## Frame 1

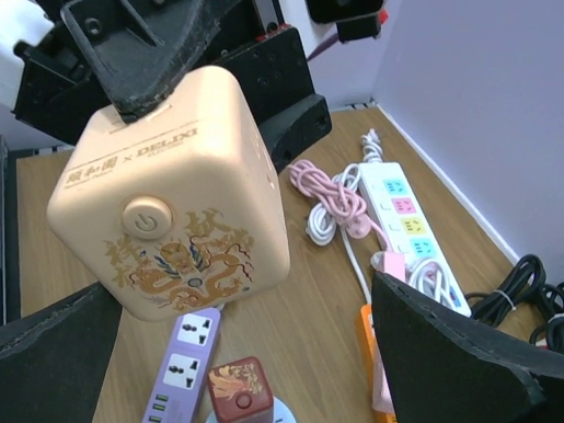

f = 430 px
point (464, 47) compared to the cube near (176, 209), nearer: The cube near (176, 209).
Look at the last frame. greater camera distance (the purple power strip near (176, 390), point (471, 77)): Point (471, 77).
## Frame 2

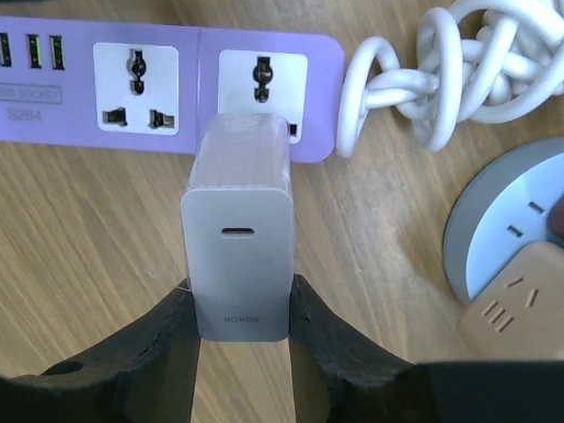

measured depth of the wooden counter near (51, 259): 22.7 cm.
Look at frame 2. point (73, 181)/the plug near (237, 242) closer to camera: The plug near (237, 242).
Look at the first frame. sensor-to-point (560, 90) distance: 59.6 cm.
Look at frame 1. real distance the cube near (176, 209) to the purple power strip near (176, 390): 39.5 cm.
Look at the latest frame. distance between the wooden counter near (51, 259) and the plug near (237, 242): 16.2 cm.
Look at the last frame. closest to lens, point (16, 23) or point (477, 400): Point (477, 400).
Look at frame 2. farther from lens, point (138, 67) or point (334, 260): Point (334, 260).
